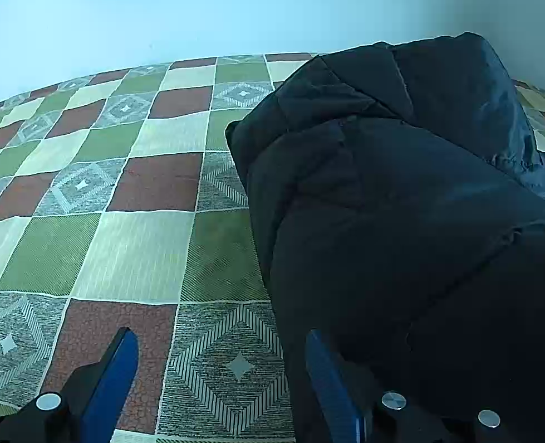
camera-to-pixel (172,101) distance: 536 mm.
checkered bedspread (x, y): (112,251)
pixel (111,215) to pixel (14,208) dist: 164 mm.
